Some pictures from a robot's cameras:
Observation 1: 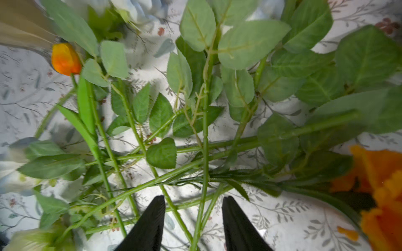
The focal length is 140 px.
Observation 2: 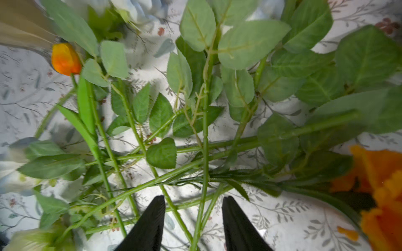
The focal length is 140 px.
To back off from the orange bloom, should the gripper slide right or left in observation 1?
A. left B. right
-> B.
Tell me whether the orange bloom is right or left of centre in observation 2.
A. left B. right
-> A.
